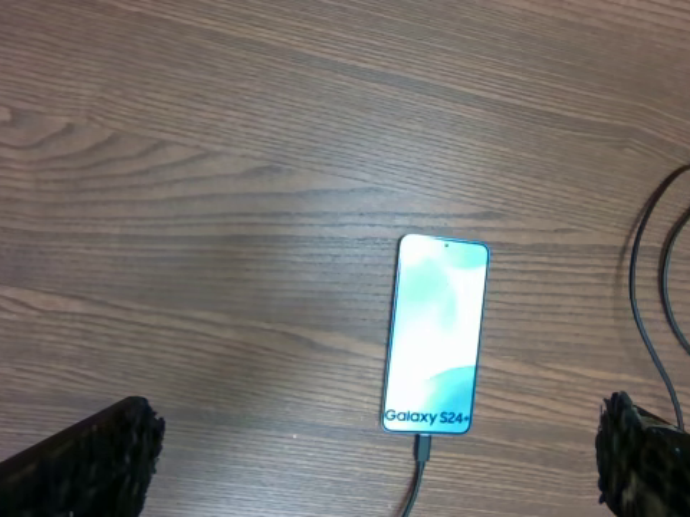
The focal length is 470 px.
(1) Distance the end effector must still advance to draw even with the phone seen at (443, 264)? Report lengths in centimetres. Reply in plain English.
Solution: 26.6 cm forward.
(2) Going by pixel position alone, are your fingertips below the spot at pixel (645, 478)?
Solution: No.
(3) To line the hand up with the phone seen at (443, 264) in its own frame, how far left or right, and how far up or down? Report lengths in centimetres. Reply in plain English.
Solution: Move 4.7 cm to the right and 9.8 cm down.
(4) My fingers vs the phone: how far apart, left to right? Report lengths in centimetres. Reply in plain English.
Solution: About 4.7 cm to the right.
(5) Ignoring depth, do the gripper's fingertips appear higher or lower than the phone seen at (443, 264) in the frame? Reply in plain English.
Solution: The gripper's fingertips are lower in the frame.
